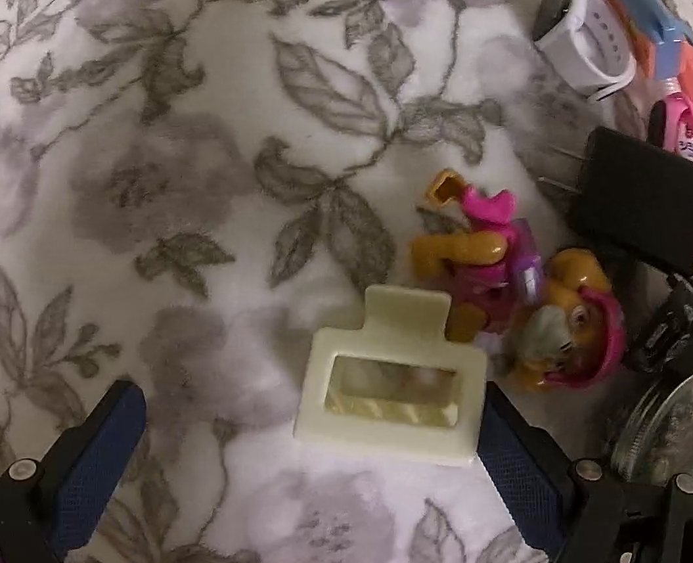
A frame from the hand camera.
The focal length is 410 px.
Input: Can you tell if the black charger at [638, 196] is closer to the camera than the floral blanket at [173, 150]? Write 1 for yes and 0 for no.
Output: 1
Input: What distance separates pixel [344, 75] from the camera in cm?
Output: 13.9 cm
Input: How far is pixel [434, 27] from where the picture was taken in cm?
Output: 14.2 cm
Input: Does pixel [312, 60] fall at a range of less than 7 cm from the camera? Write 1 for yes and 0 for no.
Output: 0
